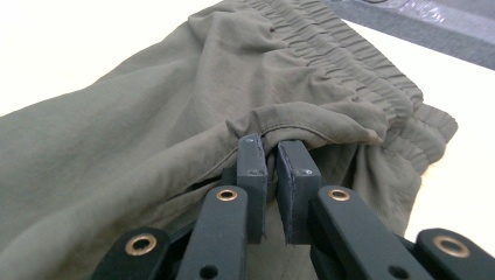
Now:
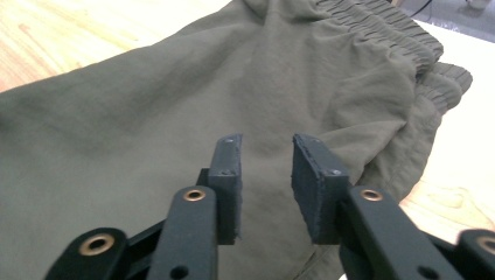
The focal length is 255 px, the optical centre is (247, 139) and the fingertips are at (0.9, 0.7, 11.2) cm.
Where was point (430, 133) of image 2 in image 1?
[408, 203]
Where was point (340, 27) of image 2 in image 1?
[297, 60]
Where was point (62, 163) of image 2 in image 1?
out of view
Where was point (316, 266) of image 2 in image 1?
out of view
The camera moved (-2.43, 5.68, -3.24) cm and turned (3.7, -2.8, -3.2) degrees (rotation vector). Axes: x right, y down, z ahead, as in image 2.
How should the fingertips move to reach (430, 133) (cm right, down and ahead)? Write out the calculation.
In image 1: (408, 203)
Lens distortion: small
With the camera's turn undone = (408, 203) rotated by (-3.7, 2.8, 3.2) degrees = (425, 233)
Shift in y = 233 - 133 = 100 px
Pixels from centre = 233 - 139 = 94 px
Depth = (focal length · move down - pixels from centre · move ahead) / shift = (255 · 5.68 - 94 · (-3.24)) / 100 = (1448.4 - (-304.56)) / 100 = 1752.96 / 100 = 17.5 cm
Right of the camera ≈ 12.7 cm
Down from the camera ≈ -0.4 cm
Offset = (right, down, depth) - fingertips = (12.7, -0.4, 17.5) - (0.9, 0.7, 11.2) = (11.8, -1.1, 6.3) cm
Would the fingertips close on that exact spot? no
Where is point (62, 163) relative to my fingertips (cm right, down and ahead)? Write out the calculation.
In image 1: out of view, so can't triangulate
Estimated depth ≈ 17.8 cm
Right of the camera = (x - centre x) · depth / focal length = (62 - 247) · 17.8 / 255 = -12.9 cm
Down from the camera = (y - centre y) · depth / focal length = (163 - 139) · 17.8 / 255 = 1.7 cm
Offset = (right, down, depth) - fingertips = (-12.9, 1.7, 17.8) - (0.9, 0.7, 11.2) = (-13.8, 1.0, 6.6) cm
Would the fingertips close on that exact spot? no
